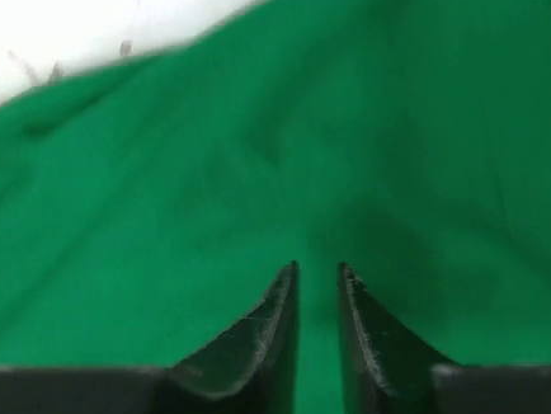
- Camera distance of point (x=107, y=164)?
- 177 mm
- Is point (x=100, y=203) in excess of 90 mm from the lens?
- Yep
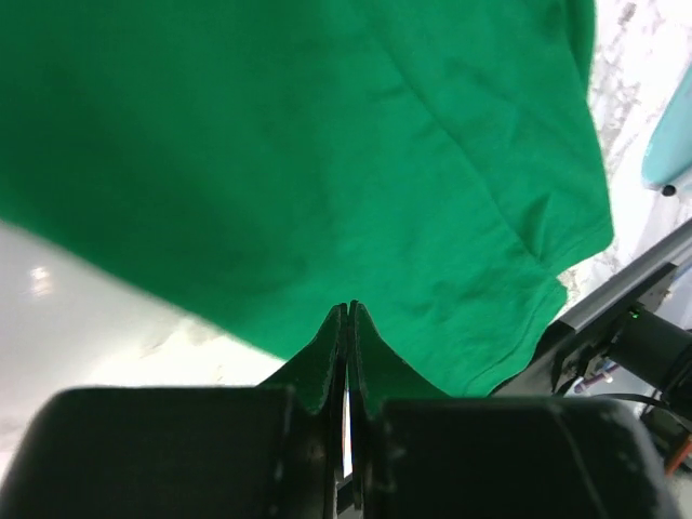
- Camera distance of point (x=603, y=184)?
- 253 mm
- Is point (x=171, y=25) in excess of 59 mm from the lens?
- Yep
